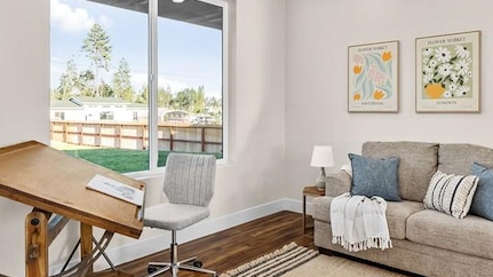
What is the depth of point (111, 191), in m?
2.369
